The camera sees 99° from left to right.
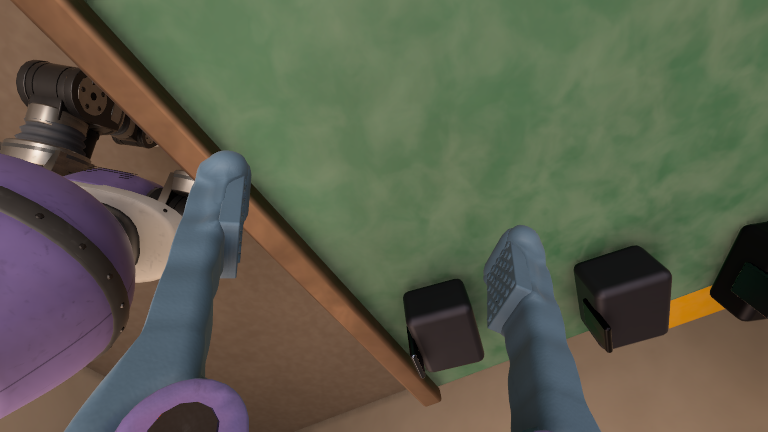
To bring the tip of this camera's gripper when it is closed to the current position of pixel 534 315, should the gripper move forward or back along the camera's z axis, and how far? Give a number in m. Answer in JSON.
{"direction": "back", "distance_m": 0.038}

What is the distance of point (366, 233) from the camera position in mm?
383

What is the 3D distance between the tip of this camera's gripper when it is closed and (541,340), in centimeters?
7.2

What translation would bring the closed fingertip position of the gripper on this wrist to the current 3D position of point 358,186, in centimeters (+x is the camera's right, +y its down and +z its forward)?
(-2.5, -3.3, 21.5)

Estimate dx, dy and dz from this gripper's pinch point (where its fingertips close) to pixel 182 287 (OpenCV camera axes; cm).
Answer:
(-4.1, 1.4, -6.5)

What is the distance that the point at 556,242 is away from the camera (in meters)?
0.404

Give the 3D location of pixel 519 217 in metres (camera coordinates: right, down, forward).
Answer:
(0.157, 0.002, 0.381)

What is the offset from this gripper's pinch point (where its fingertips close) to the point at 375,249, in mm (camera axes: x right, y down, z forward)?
(-8, 39, 261)

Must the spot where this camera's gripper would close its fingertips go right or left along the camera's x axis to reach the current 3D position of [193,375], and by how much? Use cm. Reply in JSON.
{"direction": "left", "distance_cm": 3.1}

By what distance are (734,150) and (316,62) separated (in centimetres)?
44.0

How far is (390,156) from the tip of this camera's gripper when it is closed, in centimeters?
20.8

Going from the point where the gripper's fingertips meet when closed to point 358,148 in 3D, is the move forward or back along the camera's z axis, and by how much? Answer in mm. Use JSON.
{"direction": "forward", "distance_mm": 193}

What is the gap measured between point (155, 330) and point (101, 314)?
52.2 cm

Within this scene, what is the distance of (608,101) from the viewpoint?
315 mm

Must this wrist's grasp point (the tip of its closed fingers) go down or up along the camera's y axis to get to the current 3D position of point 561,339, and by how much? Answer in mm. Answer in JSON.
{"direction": "down", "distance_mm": 34}

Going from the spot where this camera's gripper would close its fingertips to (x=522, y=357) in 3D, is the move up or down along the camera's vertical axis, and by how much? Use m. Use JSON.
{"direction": "down", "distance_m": 0.038}

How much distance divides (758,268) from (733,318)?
1618 mm

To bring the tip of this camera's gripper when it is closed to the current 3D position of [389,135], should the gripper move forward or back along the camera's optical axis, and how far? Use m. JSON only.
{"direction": "forward", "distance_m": 0.187}

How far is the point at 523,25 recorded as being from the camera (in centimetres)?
27.8

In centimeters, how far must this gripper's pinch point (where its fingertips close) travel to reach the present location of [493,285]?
5.2
